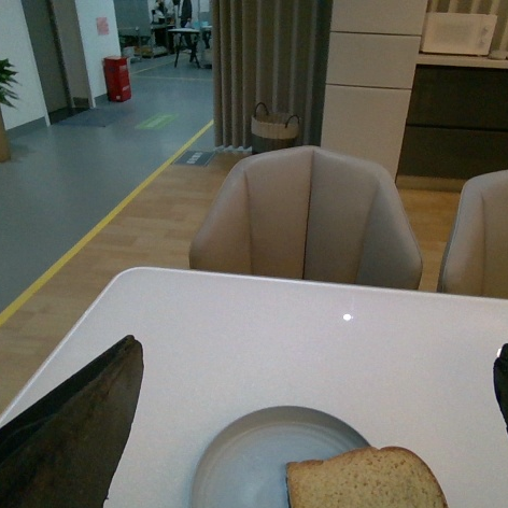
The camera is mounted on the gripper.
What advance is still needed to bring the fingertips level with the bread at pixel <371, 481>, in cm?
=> 17.3 centimetres
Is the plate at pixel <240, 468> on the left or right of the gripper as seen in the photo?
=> Left
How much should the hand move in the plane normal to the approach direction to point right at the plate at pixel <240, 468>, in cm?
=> Left: 4.8 centimetres; down: 34.9 centimetres
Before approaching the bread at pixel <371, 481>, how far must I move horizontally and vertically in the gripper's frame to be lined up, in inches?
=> Right: 3.2 inches; down: 12.5 inches
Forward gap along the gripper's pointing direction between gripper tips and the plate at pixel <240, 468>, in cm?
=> 21.0 centimetres
